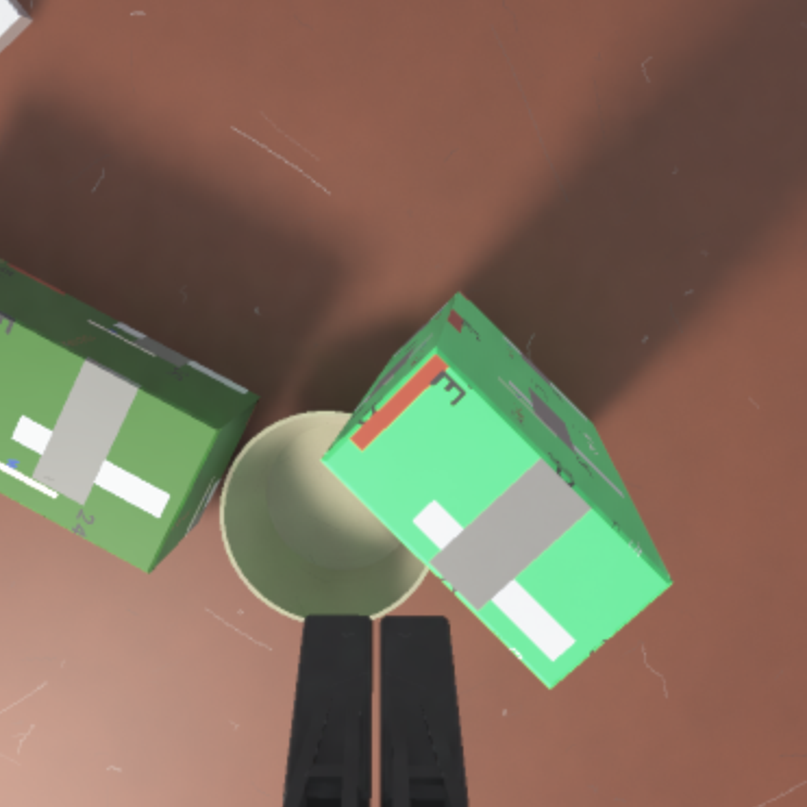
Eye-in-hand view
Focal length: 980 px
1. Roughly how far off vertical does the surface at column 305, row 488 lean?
Roughly 90°
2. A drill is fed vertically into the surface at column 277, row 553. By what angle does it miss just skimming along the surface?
Roughly 22°
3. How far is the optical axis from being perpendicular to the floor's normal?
Roughly 78°
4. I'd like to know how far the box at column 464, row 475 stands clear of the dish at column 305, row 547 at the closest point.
Roughly 11 millimeters
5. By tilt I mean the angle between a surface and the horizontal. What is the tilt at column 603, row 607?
Roughly 0°
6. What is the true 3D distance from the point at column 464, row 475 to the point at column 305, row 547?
Roughly 148 millimeters
